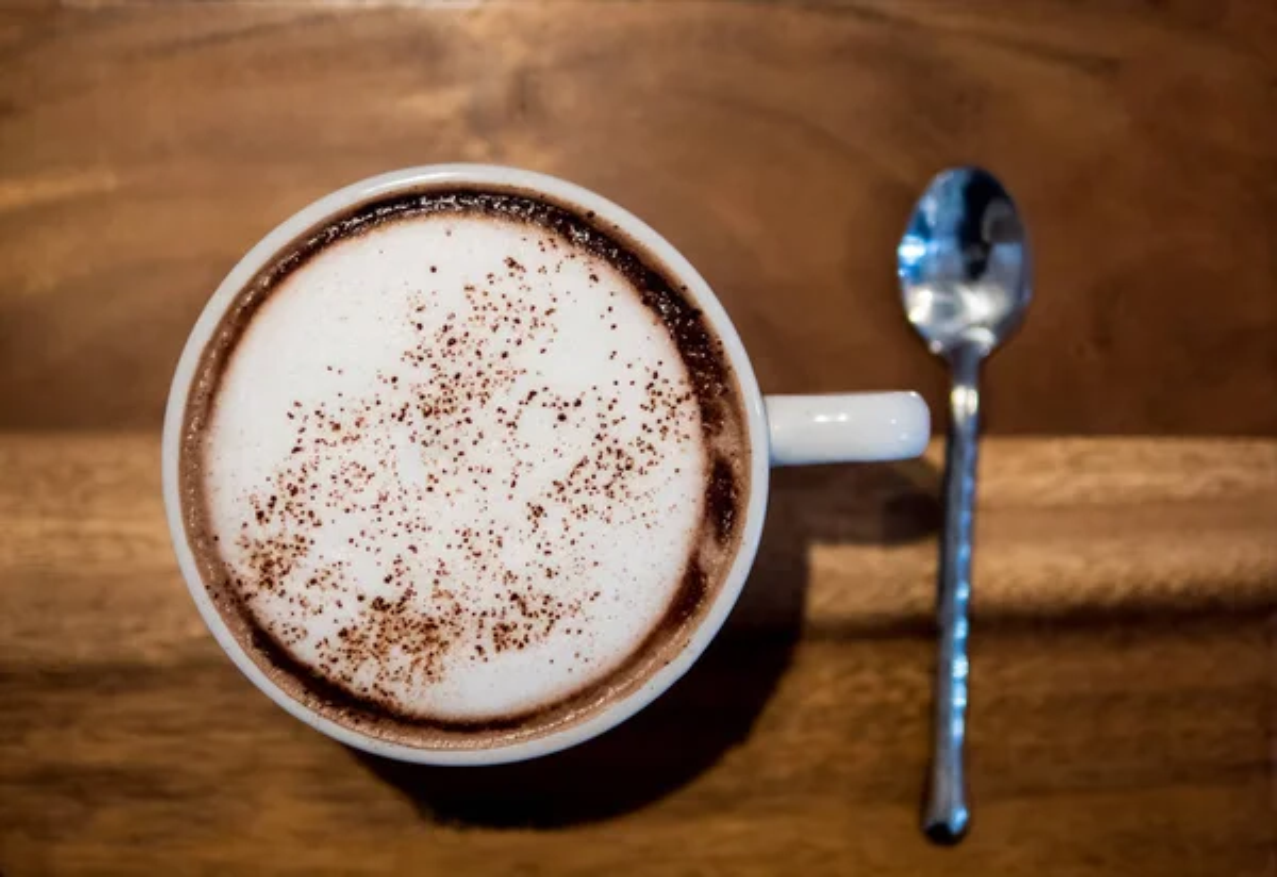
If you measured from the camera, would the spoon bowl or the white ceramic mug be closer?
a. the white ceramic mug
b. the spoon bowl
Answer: a
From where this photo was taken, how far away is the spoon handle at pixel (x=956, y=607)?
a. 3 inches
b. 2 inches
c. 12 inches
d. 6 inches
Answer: c
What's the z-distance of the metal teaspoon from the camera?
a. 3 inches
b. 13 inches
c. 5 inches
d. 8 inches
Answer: b
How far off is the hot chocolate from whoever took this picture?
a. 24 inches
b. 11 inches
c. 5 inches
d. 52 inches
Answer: b
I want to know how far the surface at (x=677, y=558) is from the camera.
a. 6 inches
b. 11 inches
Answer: b
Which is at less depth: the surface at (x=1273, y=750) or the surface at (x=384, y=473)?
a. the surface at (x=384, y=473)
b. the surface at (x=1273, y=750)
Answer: a
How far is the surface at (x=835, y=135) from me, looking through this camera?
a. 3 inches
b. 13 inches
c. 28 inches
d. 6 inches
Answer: b
